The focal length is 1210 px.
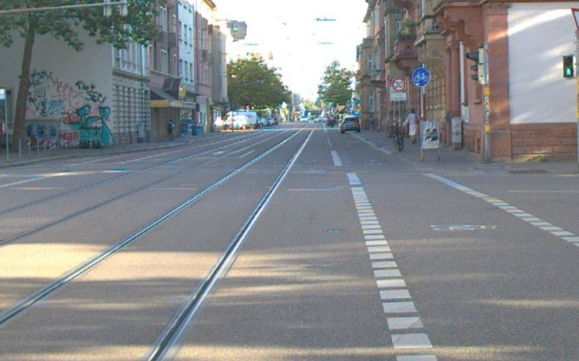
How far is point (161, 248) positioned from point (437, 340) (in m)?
7.23

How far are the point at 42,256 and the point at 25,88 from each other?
174 feet

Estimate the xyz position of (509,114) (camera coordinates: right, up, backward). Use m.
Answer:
(6.62, 1.89, -35.92)

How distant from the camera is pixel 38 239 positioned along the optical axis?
16.5 m

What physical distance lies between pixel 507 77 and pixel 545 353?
29.1 meters

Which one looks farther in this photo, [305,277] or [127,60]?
[127,60]

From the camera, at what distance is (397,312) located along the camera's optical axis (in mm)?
9242

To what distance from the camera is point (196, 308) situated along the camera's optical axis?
10277 mm

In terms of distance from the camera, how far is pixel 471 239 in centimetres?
1410

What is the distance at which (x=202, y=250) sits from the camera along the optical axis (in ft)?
47.1

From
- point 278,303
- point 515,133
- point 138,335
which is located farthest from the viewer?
point 515,133

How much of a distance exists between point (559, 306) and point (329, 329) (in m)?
1.89

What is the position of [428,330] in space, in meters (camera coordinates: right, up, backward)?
(0.96, -0.99, -8.32)

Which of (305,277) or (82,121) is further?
(82,121)

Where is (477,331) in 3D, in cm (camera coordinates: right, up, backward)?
(129, -99, -824)

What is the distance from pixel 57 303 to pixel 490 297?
3.69m

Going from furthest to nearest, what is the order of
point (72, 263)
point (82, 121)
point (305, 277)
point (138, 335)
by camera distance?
point (82, 121), point (72, 263), point (305, 277), point (138, 335)

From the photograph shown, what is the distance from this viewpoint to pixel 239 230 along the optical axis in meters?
17.0

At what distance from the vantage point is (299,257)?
13070mm

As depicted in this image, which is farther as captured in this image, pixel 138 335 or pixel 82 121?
pixel 82 121

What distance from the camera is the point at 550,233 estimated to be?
14681mm

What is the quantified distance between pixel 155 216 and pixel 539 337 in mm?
12255

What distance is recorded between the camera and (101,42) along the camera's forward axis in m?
65.5
